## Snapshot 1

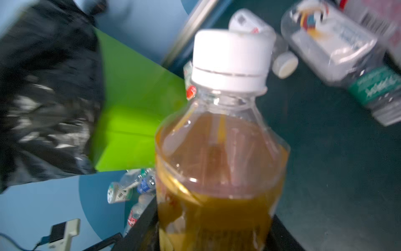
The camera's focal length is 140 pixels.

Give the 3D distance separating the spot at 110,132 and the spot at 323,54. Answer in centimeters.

About 36.8 centimetres

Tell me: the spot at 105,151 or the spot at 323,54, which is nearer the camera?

The spot at 323,54

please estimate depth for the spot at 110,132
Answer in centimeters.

About 26.6 centimetres

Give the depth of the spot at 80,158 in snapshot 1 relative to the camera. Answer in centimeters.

About 25.1 centimetres

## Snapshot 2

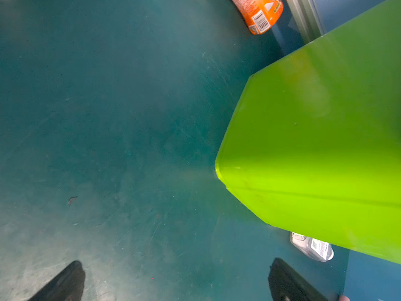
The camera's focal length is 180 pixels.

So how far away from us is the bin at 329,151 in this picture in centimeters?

About 19.8 centimetres

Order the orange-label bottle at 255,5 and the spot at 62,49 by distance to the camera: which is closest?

The spot at 62,49

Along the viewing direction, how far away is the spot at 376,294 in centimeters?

About 66.2 centimetres

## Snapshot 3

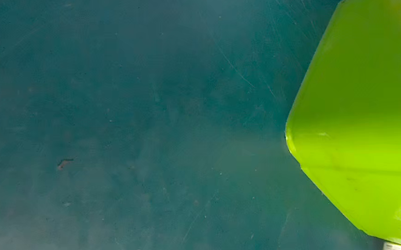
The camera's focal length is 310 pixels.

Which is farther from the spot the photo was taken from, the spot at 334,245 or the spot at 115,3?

The spot at 334,245

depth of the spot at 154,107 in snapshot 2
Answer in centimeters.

About 24.4 centimetres

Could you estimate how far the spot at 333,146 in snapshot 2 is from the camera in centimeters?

About 19.7 centimetres

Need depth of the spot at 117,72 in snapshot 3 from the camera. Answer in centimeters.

About 22.8 centimetres

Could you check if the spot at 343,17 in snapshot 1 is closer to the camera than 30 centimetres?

Yes

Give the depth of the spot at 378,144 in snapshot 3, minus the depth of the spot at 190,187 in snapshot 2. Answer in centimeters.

-3.8 centimetres

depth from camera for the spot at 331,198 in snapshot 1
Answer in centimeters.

About 20.6 centimetres

